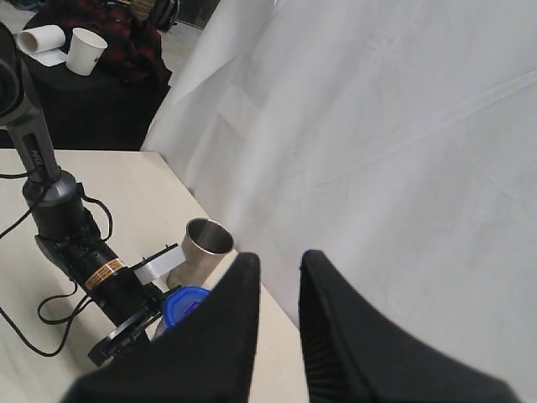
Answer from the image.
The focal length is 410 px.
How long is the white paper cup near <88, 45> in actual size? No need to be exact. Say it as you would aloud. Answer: ten centimetres
